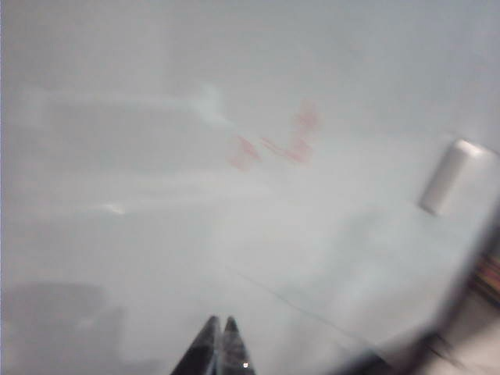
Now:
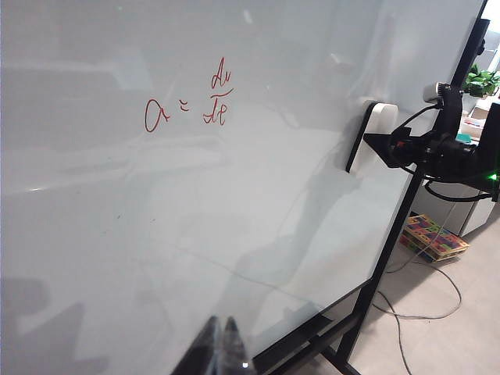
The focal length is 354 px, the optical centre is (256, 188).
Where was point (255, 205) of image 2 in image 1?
[327, 235]
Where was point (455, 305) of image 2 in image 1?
out of view
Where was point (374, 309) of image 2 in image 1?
[429, 352]
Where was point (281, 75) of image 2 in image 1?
[370, 113]
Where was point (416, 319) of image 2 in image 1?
[475, 367]
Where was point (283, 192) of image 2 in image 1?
[356, 225]
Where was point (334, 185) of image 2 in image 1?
[408, 222]
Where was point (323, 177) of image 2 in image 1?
[397, 213]
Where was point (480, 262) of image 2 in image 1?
out of view
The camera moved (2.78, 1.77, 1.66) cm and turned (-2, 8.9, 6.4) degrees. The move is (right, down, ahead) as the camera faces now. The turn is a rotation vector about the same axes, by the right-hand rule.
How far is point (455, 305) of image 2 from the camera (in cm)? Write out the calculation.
Same point in image 1: out of view, so can't triangulate
Depth by eye ≈ 169.2 cm
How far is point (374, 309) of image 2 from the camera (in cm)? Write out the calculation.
Same point in image 1: (429, 352)
Lens distortion: small
Corrected for the turn = (429, 352) rotated by (2, -8.9, -6.4) degrees = (378, 312)
Parallax in x = 378 − 374 = 4 px, too small to triangulate
Depth by eye ≈ 156.5 cm
